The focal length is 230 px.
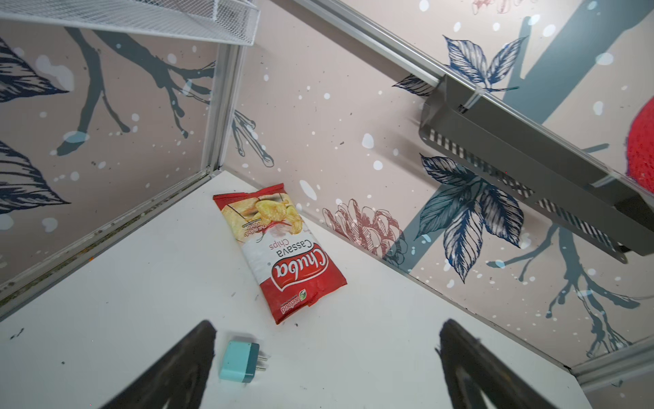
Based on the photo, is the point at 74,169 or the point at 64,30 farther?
the point at 74,169

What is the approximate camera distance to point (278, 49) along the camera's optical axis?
1.633ft

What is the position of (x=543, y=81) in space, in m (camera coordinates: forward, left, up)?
(0.420, -0.400, 0.202)

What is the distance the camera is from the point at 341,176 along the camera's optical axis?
0.600 m

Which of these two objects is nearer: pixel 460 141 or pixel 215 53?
pixel 460 141

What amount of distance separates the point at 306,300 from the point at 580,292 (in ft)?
2.283

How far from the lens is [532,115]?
447 millimetres

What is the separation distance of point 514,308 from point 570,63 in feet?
1.887

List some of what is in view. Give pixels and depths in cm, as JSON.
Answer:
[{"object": "teal plug", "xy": [240, 361], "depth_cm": 31.3}, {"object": "red chips bag", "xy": [283, 248], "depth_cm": 45.9}]

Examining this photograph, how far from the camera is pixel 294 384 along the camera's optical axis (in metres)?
0.345

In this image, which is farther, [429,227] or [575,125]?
[429,227]

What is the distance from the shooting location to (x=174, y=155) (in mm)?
519

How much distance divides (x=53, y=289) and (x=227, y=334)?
0.231 meters

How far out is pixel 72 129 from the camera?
0.313 m

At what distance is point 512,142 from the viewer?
1.389 ft

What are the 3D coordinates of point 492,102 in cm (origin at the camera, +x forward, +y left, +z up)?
(40.1, -29.2, 15.8)

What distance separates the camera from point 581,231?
1.203ft

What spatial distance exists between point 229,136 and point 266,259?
1.166 feet
